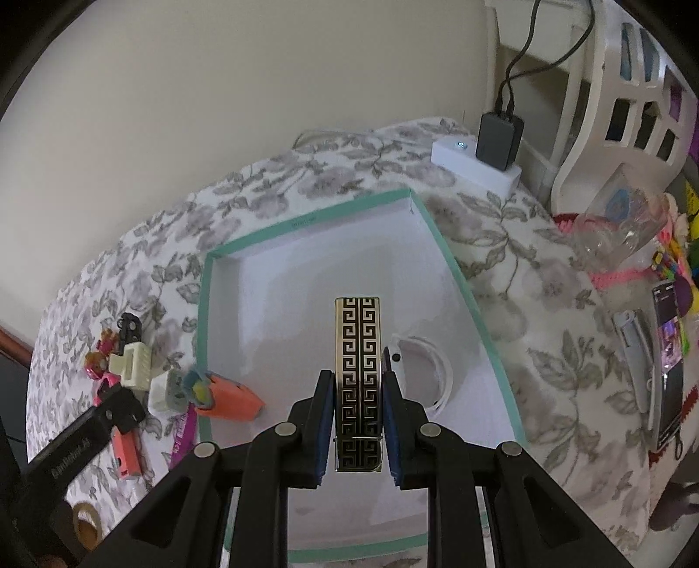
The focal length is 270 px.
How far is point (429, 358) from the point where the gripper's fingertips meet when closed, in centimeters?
8.6

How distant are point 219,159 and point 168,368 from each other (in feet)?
1.210

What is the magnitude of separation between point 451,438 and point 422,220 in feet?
0.716

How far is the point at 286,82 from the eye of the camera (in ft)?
1.004

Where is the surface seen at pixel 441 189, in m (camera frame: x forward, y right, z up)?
(0.286, 0.104, 0.140)

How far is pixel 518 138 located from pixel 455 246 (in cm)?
15.7

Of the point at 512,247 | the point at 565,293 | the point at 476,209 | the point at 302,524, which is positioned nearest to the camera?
the point at 302,524

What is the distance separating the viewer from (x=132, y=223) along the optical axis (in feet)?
1.383

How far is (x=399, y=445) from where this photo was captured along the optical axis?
74 mm

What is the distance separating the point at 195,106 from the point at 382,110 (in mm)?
324

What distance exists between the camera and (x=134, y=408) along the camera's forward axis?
20.4cm

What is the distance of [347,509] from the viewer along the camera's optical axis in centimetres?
15.8

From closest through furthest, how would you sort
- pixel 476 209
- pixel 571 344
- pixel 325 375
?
1. pixel 325 375
2. pixel 571 344
3. pixel 476 209

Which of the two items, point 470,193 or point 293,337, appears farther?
point 470,193

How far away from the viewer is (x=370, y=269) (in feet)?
0.806

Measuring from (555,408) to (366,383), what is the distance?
17.2 centimetres

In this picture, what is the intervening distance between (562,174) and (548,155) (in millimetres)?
101

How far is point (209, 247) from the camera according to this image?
307 millimetres

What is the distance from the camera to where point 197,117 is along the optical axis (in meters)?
0.308

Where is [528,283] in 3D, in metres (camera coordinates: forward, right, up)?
(0.216, 0.165, 0.023)

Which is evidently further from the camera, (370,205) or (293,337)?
(370,205)

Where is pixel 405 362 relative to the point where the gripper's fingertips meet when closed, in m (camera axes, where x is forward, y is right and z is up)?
(0.072, 0.038, -0.005)

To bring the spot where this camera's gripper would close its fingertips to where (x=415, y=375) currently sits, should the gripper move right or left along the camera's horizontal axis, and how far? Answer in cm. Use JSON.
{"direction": "right", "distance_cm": 4.5}

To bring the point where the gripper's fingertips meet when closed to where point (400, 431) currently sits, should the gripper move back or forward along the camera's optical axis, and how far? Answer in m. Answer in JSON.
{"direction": "back", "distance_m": 0.050}

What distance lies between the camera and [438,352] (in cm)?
18.4

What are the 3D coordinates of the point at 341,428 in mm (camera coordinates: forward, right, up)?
(108, -6, -52)

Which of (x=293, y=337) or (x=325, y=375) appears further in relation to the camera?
(x=293, y=337)
